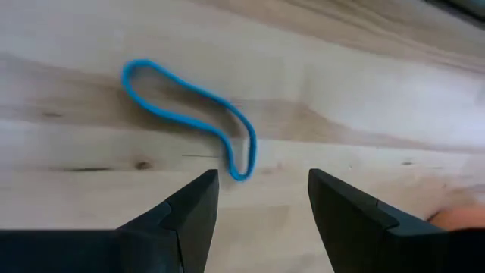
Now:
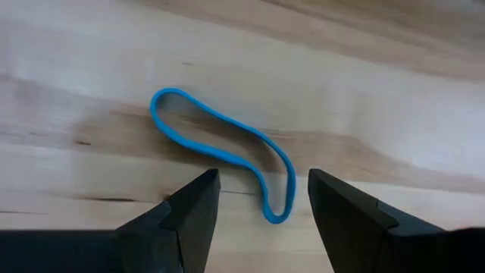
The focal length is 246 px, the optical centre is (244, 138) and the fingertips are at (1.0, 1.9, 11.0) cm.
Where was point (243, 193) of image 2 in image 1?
[209, 157]
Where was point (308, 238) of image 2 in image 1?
[267, 192]
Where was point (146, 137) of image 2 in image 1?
[117, 108]
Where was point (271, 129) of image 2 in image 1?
[234, 98]
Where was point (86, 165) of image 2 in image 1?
[57, 136]
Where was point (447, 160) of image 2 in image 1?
[376, 122]
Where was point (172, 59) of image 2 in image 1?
[141, 33]
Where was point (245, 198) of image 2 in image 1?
[211, 161]
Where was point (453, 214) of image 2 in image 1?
[379, 166]
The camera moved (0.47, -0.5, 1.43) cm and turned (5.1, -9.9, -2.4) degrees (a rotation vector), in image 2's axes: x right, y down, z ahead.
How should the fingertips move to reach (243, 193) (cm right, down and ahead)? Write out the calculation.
In image 1: (209, 157)
Lens distortion: small
With the camera's turn undone = (209, 157) rotated by (-5.1, 9.9, 2.4) degrees = (250, 178)
Parallax in y = 178 - 193 = -15 px
Pixels from centre = 178 - 138 = 40 px
Depth = (focal length × move down - pixels from centre × move ahead) / parallax = (246 × (-0.5) - 40 × 1.43) / (-15) = (-123 - 57.2) / (-15) = -180.2 / (-15) = 12.0 cm
Right of the camera = (x - centre x) × depth / focal length = (243 - 244) × 12.0 / 246 = 0.0 cm
Down from the camera = (y - centre y) × depth / focal length = (193 - 138) × 12.0 / 246 = 2.7 cm
Offset = (right, down, depth) - fingertips = (0.0, 2.7, 12.0) - (1.0, 1.9, 11.0) = (-1.0, 0.8, 1.0) cm
Between the fingers? maybe
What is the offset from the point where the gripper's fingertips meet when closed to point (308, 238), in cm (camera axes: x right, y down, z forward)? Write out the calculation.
In image 1: (267, 192)
Lens distortion: small
With the camera's turn undone = (267, 192) rotated by (-5.1, 9.9, 2.4) degrees = (309, 220)
Parallax in y = 220 - 238 = -18 px
Pixels from centre = 220 - 138 = 82 px
Depth = (focal length × move down - pixels from centre × move ahead) / parallax = (246 × (-0.5) - 82 × 1.43) / (-18) = (-123 - 117.26) / (-18) = -240.26 / (-18) = 13.3 cm
Right of the camera = (x - centre x) × depth / focal length = (308 - 244) × 13.3 / 246 = 3.5 cm
Down from the camera = (y - centre y) × depth / focal length = (238 - 138) × 13.3 / 246 = 5.4 cm
Offset = (right, down, depth) - fingertips = (3.5, 5.4, 13.3) - (1.0, 1.9, 11.0) = (2.5, 3.5, 2.3) cm
Between the fingers? no
